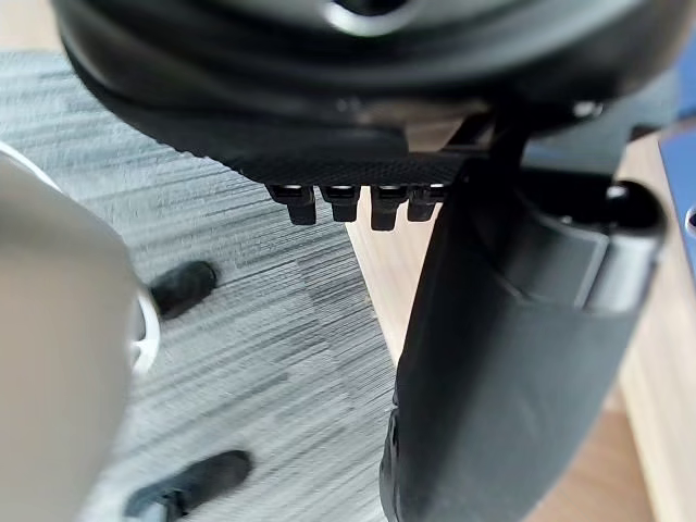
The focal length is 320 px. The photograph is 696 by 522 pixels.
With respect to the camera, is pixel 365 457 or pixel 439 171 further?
pixel 365 457

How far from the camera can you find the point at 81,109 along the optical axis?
0.49 m

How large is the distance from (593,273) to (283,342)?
1.975 ft

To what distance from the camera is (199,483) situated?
0.52 metres

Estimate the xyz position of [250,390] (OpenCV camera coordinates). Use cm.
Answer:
(-20.0, 20.3, 57.9)

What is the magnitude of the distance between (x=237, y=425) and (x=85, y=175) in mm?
467

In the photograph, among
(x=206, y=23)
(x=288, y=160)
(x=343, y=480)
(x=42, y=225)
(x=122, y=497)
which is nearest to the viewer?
(x=206, y=23)

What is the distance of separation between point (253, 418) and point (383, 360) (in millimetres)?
269

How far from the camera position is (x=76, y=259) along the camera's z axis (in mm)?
162

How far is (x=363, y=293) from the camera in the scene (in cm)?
67.0

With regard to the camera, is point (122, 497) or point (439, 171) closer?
point (439, 171)

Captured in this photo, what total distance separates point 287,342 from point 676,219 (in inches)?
21.72

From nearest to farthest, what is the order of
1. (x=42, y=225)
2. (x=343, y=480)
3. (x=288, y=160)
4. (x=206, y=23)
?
(x=206, y=23)
(x=288, y=160)
(x=42, y=225)
(x=343, y=480)

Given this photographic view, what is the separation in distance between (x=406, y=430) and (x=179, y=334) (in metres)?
0.57

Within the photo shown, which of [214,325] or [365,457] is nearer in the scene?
[214,325]

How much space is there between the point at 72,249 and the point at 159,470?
20.32 inches

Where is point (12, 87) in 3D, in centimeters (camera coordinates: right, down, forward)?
(-51.1, -27.6, 45.7)

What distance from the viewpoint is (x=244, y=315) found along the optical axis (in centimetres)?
58.0

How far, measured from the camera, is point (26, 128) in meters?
0.47

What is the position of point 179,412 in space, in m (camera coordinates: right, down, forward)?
(-0.300, 0.224, 0.535)

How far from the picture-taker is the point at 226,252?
57.2 cm

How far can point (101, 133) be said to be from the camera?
503 mm

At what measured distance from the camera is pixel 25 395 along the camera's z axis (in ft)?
0.42
